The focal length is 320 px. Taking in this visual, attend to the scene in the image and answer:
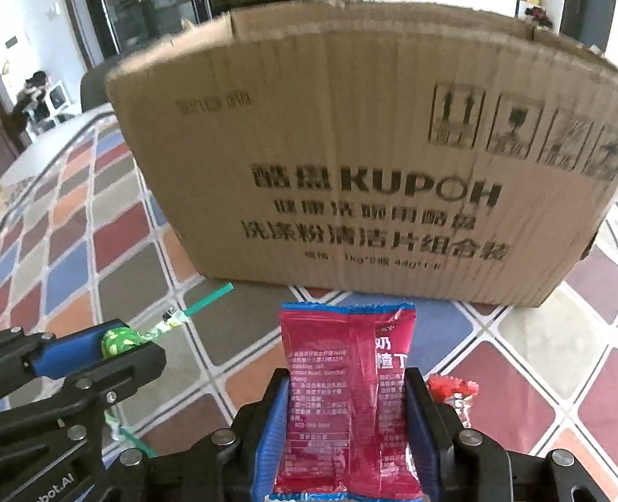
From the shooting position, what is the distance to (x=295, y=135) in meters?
0.12

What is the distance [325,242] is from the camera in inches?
6.37

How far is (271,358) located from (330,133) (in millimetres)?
128

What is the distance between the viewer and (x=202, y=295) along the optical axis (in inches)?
8.52

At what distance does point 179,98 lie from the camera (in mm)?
111

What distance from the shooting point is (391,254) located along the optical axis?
0.16 metres

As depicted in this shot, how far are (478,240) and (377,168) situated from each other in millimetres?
59

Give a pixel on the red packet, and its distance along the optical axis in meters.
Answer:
(347, 400), 0.100 meters

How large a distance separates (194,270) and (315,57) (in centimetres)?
18.3

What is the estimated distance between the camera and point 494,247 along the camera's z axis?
13.4 centimetres

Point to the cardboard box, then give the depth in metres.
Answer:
[373, 165], 0.118 metres

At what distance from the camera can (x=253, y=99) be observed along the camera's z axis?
10.7 cm

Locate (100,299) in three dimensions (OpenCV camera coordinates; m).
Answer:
(-0.181, 0.035, 0.233)

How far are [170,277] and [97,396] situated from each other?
0.15 meters

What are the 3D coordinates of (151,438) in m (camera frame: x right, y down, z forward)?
(-0.100, 0.109, 0.154)

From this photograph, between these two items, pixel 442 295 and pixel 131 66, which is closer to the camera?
pixel 131 66

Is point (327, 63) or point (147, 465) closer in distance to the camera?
point (147, 465)

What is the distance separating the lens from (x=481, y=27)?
0.527ft

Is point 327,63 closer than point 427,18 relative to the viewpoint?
Yes
